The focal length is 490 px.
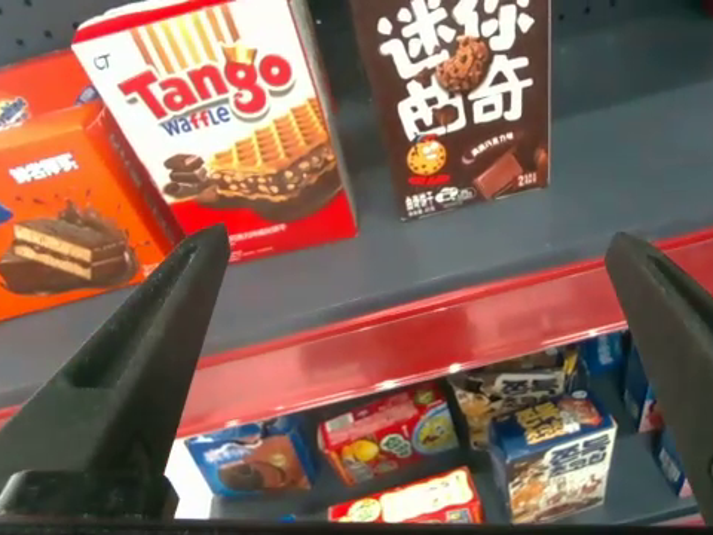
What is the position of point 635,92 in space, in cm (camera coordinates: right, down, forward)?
(19.6, -12.3, 33.4)

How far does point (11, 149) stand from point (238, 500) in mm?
472

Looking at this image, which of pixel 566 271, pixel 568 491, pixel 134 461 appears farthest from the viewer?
pixel 568 491

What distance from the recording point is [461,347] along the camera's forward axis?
241 mm

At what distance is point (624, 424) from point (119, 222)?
0.549 metres

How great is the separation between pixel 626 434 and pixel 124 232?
54.3 centimetres

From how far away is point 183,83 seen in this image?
0.709 feet

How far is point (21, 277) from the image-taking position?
0.278 metres

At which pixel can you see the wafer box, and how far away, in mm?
(225, 127), 228 mm

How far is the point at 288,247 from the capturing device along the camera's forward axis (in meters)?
0.273

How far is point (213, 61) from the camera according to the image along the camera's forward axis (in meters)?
0.212

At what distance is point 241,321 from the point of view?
0.247 meters

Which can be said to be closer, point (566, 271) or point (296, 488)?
point (566, 271)

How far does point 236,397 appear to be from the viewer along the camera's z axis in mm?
249

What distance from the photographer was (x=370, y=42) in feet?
0.726

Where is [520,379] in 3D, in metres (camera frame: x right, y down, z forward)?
(0.163, 0.111, 0.475)

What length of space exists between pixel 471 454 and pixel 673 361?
0.488 m

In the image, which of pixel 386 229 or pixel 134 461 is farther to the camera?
pixel 386 229
